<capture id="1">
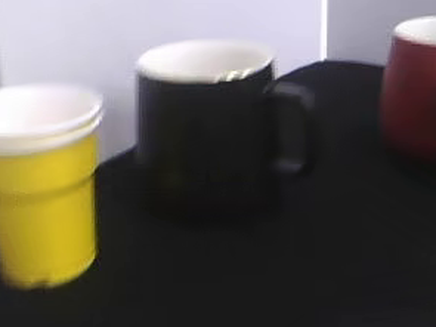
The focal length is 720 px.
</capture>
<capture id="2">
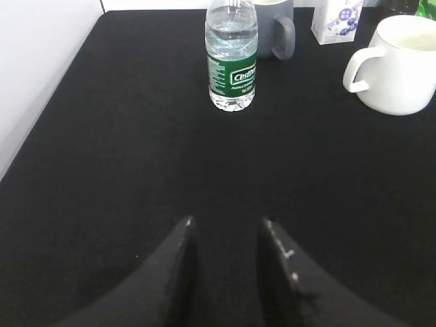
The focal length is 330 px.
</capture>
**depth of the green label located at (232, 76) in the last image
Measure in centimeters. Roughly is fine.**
37 cm

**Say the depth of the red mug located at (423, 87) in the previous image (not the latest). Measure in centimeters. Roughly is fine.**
47 cm

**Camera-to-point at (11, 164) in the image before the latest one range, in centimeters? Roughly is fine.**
34 cm

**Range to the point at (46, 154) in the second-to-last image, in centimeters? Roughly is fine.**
34 cm

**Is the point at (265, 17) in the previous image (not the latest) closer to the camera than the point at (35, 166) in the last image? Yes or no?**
No

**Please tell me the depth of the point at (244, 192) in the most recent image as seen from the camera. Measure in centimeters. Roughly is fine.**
34 cm

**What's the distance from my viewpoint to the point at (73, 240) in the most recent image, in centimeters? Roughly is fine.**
30 cm

